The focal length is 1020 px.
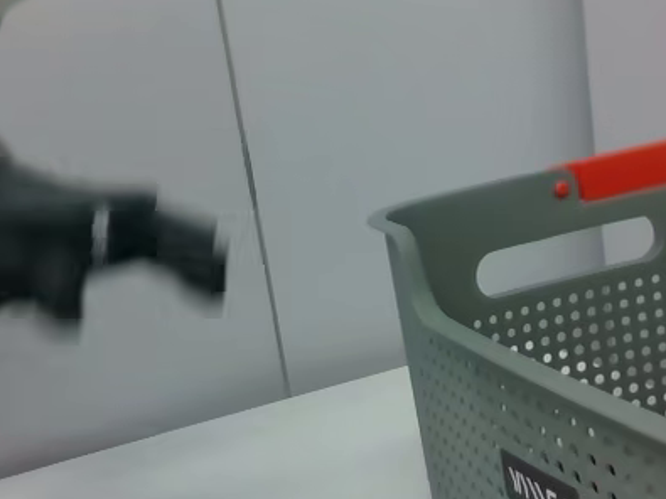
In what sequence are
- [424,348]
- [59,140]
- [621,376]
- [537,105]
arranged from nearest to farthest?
[424,348] < [621,376] < [59,140] < [537,105]

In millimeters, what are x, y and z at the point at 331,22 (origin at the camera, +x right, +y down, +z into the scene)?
(-2, -186, 849)

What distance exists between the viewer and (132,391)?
849 millimetres

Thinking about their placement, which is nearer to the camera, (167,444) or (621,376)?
(621,376)

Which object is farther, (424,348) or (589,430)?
(424,348)

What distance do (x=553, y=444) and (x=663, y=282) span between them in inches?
10.47

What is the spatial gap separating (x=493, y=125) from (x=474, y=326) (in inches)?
14.77

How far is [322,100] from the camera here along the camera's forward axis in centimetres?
86.0

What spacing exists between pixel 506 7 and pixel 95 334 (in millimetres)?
445

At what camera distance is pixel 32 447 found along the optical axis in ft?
2.71

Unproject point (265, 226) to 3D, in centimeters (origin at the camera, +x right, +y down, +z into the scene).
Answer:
(-5.7, -1.9, 86.4)

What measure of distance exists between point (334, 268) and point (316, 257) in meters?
0.02

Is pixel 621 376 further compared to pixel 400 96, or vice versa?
pixel 400 96

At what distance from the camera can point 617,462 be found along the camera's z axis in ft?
1.10

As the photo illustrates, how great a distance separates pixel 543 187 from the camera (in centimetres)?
58.3

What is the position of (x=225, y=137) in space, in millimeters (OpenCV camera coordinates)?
(-89, -92, 838)

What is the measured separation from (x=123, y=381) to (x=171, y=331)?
0.06 meters

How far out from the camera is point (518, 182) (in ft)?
1.89

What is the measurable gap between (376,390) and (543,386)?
491 millimetres

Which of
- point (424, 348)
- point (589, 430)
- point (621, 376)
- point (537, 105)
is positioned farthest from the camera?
point (537, 105)

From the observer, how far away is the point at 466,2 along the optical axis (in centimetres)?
88.4

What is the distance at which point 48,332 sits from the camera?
0.81 meters

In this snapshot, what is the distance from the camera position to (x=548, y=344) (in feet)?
1.95
